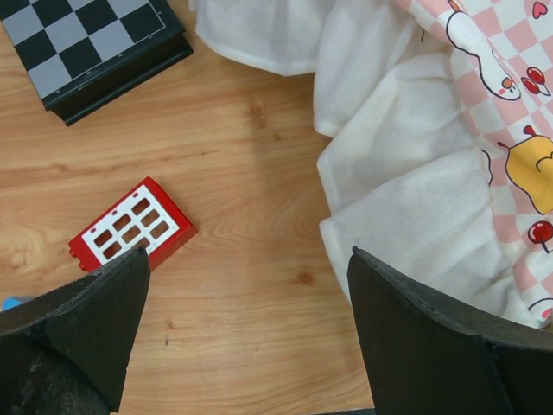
Question: Find the distance between the spot at pixel column 40, row 373 and the camera. Answer in cm.
Answer: In this image, the depth of the spot at pixel column 40, row 373 is roughly 6.7 cm.

Question: Which sits in front relative to the camera, the spot at pixel column 378, row 360 or the spot at pixel column 94, row 338?
Answer: Between the spot at pixel column 94, row 338 and the spot at pixel column 378, row 360, the nearer to the camera turns out to be the spot at pixel column 94, row 338.

Question: Please report the distance between the lens and the spot at pixel column 537, row 265. Answer in cm.
Answer: The spot at pixel column 537, row 265 has a depth from the camera of 19.8 cm.

Question: Where along the depth axis is the spot at pixel column 225, row 243, counting from the camera, in cm?
Answer: The spot at pixel column 225, row 243 appears at a camera distance of 35.4 cm.

